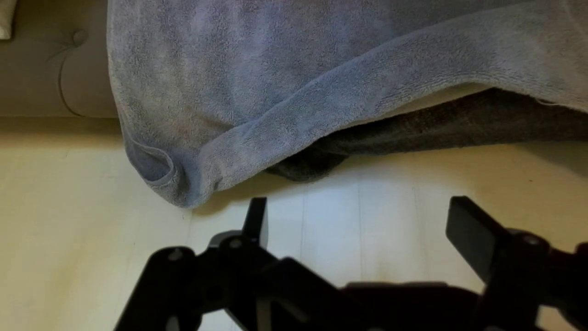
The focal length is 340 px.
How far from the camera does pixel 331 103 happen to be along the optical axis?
0.342m

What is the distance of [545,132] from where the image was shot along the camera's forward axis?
1.315 ft

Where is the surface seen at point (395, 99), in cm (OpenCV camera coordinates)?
(9.4, -6.4, 32.0)

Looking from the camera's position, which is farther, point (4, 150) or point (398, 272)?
point (4, 150)

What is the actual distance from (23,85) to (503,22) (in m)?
0.563

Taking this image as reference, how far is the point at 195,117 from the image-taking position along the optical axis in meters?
0.422

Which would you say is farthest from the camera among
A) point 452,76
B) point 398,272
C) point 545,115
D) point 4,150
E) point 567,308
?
point 4,150

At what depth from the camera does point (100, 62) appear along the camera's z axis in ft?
1.441

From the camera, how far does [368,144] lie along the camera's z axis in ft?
1.500

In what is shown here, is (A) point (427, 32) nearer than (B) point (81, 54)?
Yes

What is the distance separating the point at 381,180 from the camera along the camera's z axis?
1.690ft

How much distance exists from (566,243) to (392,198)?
0.752 ft

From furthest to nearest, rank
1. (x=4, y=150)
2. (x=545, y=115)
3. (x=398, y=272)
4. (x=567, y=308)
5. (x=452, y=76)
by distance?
(x=4, y=150)
(x=398, y=272)
(x=545, y=115)
(x=452, y=76)
(x=567, y=308)

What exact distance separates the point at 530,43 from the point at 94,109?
0.515 meters

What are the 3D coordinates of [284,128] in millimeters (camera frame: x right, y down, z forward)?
(-14, -42, 369)

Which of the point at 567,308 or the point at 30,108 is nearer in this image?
the point at 567,308

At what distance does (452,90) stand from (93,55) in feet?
1.444

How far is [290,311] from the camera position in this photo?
87mm

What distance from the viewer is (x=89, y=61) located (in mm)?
439

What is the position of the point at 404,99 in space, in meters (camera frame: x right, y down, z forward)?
(0.102, -0.063, 0.316)

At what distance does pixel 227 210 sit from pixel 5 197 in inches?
13.87

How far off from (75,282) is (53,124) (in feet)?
0.947

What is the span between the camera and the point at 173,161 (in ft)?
1.460
